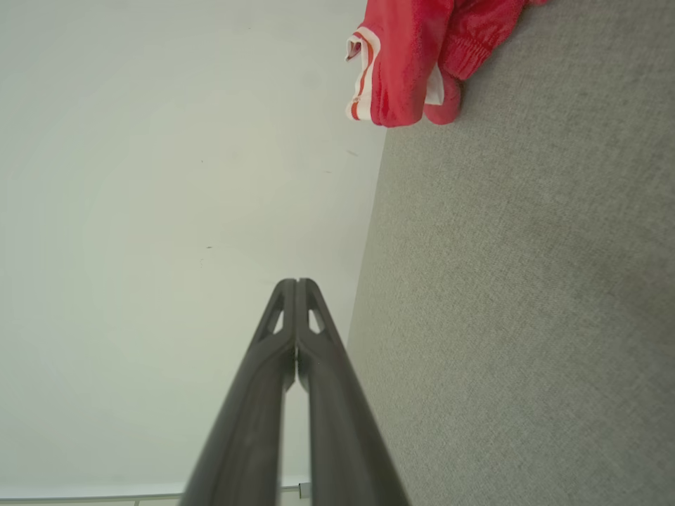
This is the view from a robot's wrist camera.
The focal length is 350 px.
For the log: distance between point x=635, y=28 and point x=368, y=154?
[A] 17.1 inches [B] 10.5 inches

[A]

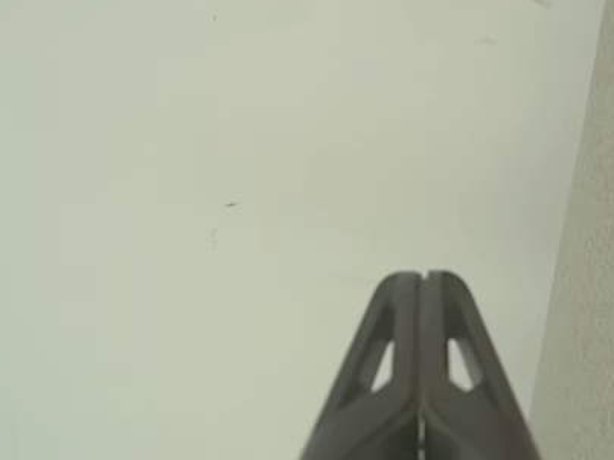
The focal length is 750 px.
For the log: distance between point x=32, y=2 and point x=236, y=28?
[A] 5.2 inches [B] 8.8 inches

[A]

